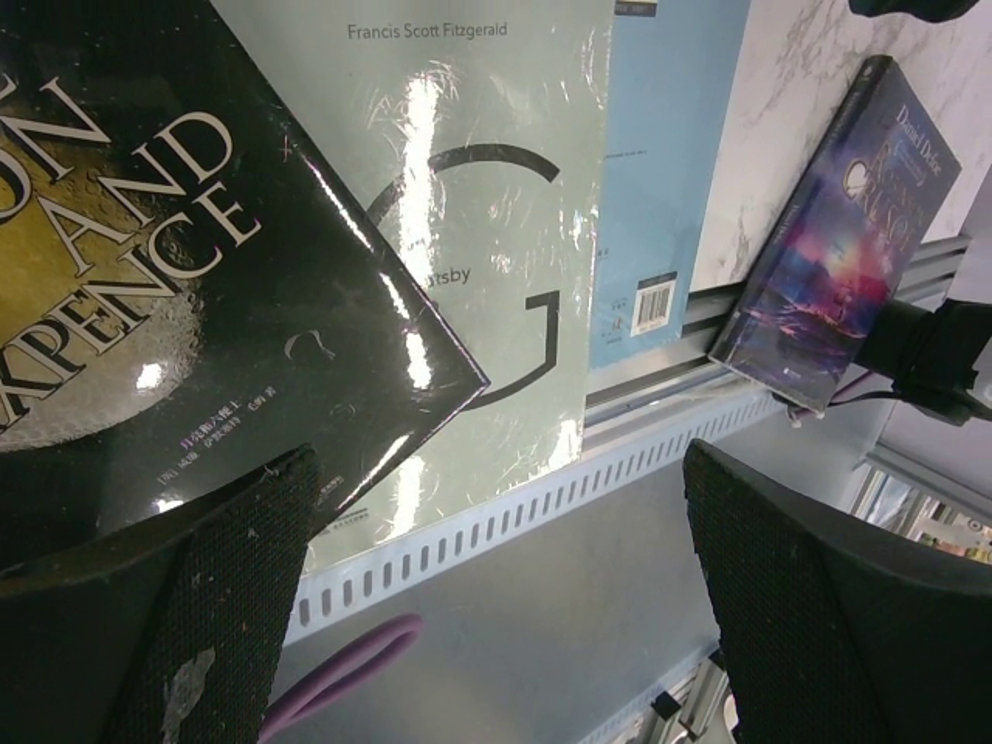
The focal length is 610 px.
Query: From the camera's view, which way would the dark blue book at column 870, row 194 have to be slid to move it toward the gripper, right or left?
[a] right [b] left
Result: b
Query: Claim one: the black book at column 211, row 316 sits left of the dark blue book at column 870, row 194. Claim two: the black book at column 211, row 316 sits right of the dark blue book at column 870, row 194. Which claim is true, the first claim or the second claim?
[a] the second claim [b] the first claim
Result: b
Query: Relative to the black book at column 211, row 316, does the dark blue book at column 870, row 194 belong to the background or the foreground of the shot?
[a] the background [b] the foreground
Result: a
Query: Suppose the lens is sharp at the distance of the dark blue book at column 870, row 194. Is the black book at column 211, row 316 blurry from being behind the focus or in front of the focus?
[a] in front of the focus [b] behind the focus
Result: a
Query: Which image half, left or right, should the arm drop a lid in so it shares a side with the black book at column 211, row 316?
[a] right [b] left
Result: b
